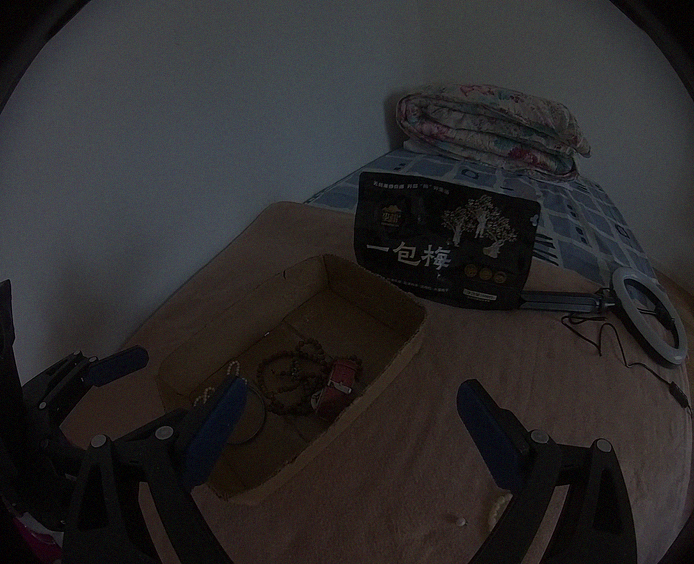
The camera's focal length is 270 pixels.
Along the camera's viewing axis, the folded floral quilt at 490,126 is 69 cm out.
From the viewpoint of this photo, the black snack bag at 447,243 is 31 cm away.
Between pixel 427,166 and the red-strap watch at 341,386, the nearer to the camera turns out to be the red-strap watch at 341,386.
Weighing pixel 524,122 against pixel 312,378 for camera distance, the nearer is pixel 312,378.
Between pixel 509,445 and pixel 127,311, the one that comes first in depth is pixel 509,445.
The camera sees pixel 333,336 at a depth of 31 cm.
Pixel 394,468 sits 20 cm from the camera.
